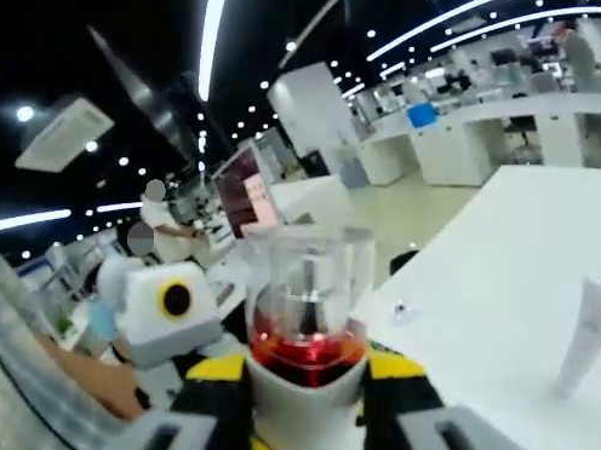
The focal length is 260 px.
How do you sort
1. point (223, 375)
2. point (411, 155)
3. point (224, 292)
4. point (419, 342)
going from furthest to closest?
1. point (411, 155)
2. point (224, 292)
3. point (419, 342)
4. point (223, 375)

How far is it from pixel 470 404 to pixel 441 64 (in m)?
6.500

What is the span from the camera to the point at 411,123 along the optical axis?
8.810 feet

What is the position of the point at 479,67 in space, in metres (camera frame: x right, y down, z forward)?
(3.734, -3.479, 3.594)

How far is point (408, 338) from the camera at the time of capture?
39.5 cm

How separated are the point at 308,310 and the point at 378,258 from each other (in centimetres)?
204.7

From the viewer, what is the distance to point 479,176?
6.774 feet

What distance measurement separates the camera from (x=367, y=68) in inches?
193.56

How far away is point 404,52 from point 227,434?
677.3cm

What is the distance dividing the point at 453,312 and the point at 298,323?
17.03 inches

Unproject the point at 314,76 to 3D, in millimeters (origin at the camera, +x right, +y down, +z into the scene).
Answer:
(242, -2805, 4191)

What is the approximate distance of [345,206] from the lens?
6.768 feet

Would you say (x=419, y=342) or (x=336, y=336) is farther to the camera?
(x=419, y=342)

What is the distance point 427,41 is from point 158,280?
265.62 inches

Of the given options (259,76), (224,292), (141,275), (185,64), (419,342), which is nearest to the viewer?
(141,275)

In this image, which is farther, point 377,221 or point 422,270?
point 377,221

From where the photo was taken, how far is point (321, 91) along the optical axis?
4.248 metres

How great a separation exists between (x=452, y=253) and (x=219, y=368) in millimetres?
601

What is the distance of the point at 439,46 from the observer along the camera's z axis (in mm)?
4099

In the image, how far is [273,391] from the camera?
0.268ft

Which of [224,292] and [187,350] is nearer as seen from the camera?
[187,350]

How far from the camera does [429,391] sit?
0.065 metres

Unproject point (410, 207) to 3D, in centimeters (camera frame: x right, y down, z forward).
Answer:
(117.7, -20.3, 255.4)
